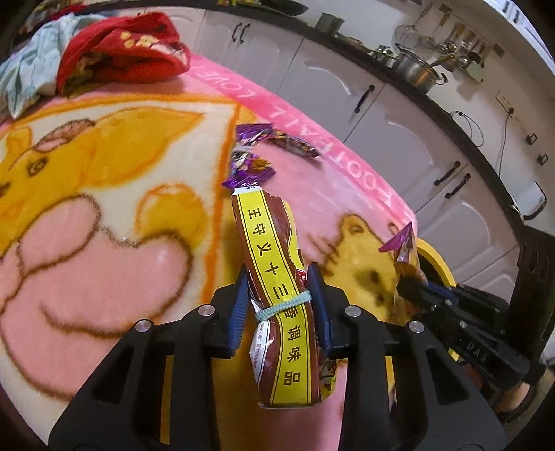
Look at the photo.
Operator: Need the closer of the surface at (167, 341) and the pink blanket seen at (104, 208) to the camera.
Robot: the surface at (167, 341)
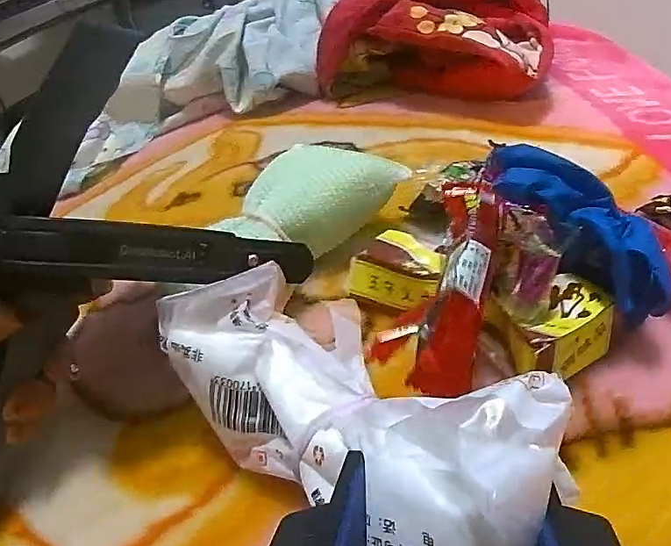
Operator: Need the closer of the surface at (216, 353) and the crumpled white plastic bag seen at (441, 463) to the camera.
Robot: the crumpled white plastic bag seen at (441, 463)
